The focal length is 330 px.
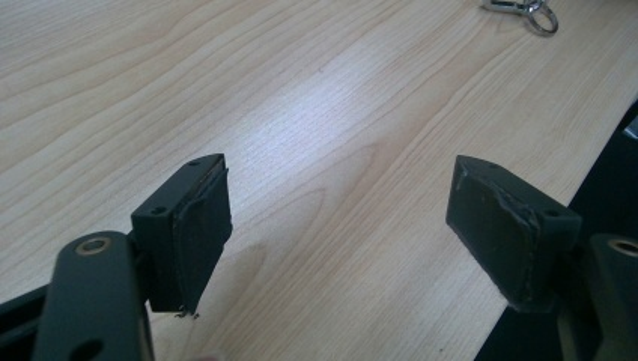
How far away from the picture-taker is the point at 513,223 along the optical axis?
7.8 cm

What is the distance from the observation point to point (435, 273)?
15.5cm

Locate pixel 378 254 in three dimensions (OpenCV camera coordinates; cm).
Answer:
(2.8, 3.5, 15.3)

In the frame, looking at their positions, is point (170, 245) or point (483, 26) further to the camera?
point (483, 26)

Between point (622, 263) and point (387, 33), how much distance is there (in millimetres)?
183

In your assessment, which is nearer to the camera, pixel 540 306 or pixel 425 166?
pixel 540 306

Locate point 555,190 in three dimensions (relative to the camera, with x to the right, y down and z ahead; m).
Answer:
(0.136, 0.005, 0.186)

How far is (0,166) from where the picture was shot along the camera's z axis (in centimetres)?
13.7

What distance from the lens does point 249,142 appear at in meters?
0.162

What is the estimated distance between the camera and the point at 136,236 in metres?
0.071

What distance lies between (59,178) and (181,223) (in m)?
0.106

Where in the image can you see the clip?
(527, 9)

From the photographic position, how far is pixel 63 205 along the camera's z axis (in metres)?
0.136

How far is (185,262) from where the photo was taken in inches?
2.96

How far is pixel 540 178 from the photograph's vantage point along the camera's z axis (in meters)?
0.188

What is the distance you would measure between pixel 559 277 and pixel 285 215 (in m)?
0.106

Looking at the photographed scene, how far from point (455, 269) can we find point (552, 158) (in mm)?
101

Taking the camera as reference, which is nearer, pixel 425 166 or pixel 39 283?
pixel 39 283
